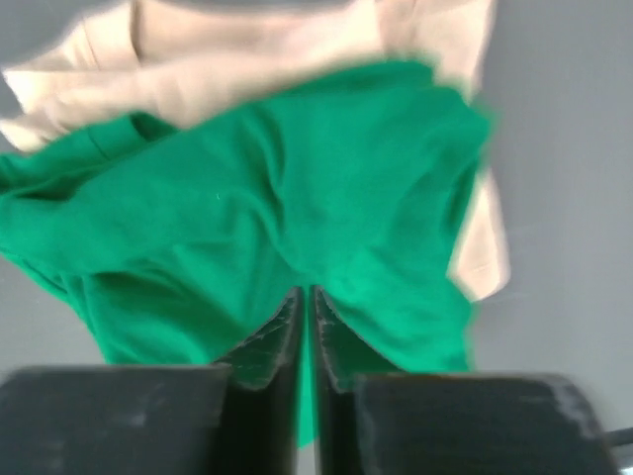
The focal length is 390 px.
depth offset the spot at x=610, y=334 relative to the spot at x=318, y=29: 6 centimeters
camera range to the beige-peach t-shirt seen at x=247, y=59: 19 centimeters
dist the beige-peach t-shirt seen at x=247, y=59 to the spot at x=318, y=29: 4 centimeters
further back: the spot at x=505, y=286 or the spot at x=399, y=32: The spot at x=505, y=286
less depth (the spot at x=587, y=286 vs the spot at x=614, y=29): The spot at x=614, y=29
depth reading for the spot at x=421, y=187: 18 centimeters
